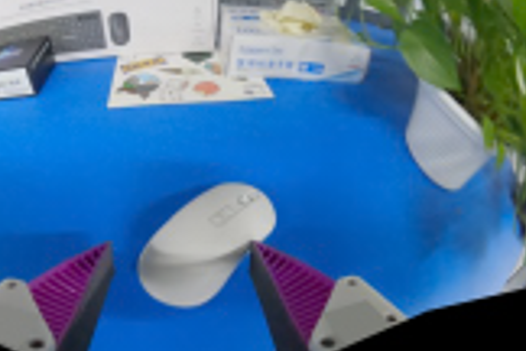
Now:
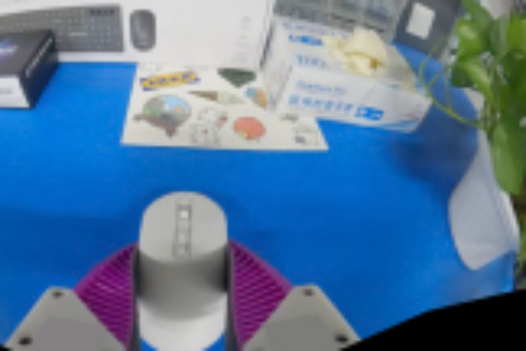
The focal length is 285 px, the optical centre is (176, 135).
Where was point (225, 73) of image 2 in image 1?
[188, 55]
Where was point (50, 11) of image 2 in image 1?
[46, 21]
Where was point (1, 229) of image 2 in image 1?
[15, 175]
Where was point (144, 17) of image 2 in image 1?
[119, 18]
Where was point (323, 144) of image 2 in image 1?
[269, 93]
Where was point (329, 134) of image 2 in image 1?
[277, 88]
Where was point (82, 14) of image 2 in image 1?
[72, 20]
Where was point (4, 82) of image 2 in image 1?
[14, 75]
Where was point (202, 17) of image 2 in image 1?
[163, 13]
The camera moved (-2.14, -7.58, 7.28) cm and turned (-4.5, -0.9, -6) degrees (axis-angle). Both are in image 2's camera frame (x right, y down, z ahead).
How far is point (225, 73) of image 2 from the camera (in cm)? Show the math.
Match in image 1: (188, 55)
Lens distortion: small
Without the rotation = (188, 55) rotated by (4.5, 0.9, 6) degrees = (203, 32)
Parallax in y = 32 - 73 = -41 px
Pixels from centre = 32 - 135 = -103 px
Depth = (focal length · move down - pixels from centre · move ahead) / parallax = (285 · (-7.58) - (-103) · 7.28) / (-41) = (-2160.3 - (-749.84)) / (-41) = -1410.46 / (-41) = 34.4 cm
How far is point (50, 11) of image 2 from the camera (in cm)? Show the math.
Match in image 1: (46, 21)
Lens distortion: too large to triangulate
Depth ≈ 29.4 cm
